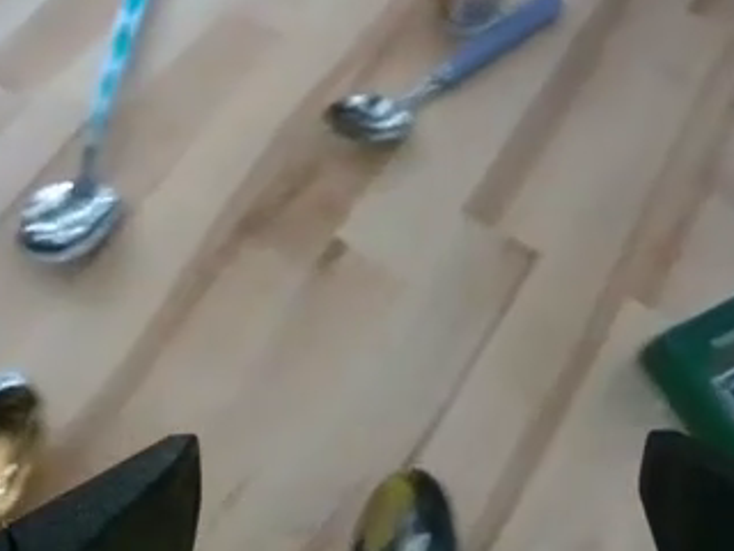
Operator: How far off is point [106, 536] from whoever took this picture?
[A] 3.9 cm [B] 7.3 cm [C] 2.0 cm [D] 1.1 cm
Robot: B
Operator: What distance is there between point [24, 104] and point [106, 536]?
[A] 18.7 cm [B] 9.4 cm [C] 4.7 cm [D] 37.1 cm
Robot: D
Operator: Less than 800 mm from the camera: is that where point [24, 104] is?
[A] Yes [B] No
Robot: A
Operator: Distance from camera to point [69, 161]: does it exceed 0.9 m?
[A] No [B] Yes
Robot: A
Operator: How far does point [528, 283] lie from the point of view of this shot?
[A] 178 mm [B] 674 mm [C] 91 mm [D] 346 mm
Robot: D
